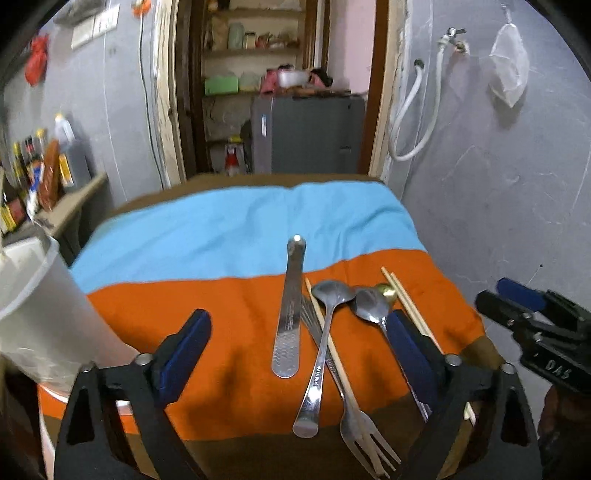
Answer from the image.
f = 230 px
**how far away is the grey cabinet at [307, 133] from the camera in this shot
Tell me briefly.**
The depth of the grey cabinet at [307, 133] is 961 mm.

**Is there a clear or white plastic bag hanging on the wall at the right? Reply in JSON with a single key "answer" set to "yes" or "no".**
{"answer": "yes"}

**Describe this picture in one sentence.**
Metal cutlery and wooden chopsticks lie on a striped cloth between gripper fingers, in a grey-walled room with a doorway behind.

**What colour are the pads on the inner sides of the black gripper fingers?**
Dark blue

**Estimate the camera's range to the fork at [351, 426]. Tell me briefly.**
Looking through the camera, the fork at [351, 426] is about 117 mm away.

